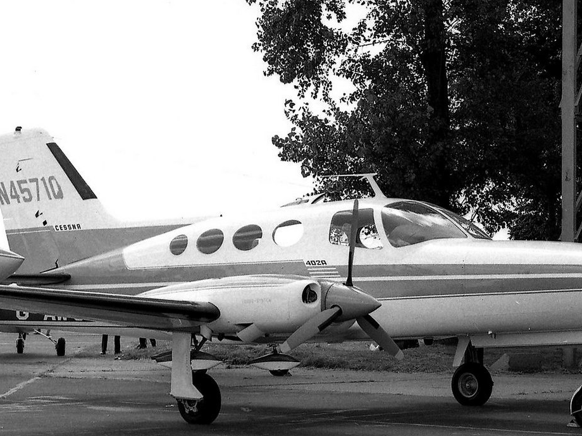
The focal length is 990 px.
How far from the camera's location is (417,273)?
12.8m

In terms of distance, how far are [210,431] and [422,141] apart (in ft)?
48.4

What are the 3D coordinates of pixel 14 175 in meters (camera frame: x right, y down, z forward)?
(-5.08, -0.78, 18.18)

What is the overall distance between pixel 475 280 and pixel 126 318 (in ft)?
14.4

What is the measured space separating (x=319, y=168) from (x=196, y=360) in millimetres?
14807

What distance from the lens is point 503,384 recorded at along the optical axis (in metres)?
18.9

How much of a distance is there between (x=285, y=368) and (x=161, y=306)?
6.72 feet

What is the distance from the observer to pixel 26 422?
501 inches

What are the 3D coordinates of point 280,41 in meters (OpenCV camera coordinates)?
(-0.28, -4.68, 26.54)

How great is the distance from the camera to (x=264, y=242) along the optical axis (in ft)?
45.1

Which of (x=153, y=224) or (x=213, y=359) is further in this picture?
(x=153, y=224)

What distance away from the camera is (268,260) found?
1360 centimetres

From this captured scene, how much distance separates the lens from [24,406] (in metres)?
14.9

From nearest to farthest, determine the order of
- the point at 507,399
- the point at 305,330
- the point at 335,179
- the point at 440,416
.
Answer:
the point at 305,330 → the point at 440,416 → the point at 507,399 → the point at 335,179

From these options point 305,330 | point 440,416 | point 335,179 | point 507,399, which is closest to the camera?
point 305,330

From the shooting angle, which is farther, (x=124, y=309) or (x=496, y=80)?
(x=496, y=80)

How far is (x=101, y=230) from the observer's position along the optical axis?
17072 mm

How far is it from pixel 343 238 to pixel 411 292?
118cm

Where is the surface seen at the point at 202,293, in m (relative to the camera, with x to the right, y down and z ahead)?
(-1.08, 0.93, 12.14)

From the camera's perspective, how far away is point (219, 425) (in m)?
12.5

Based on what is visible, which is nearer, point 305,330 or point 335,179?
point 305,330

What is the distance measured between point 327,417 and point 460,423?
1837 mm

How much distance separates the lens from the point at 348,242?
43.3 feet
